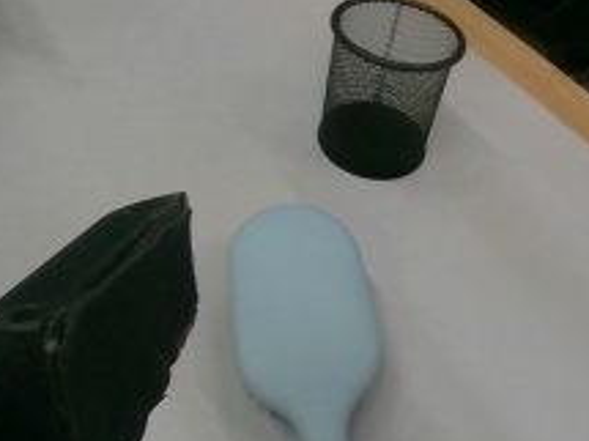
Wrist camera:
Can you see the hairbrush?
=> yes
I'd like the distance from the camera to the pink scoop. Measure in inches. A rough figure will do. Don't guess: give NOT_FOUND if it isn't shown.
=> NOT_FOUND
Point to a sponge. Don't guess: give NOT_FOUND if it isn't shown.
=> NOT_FOUND
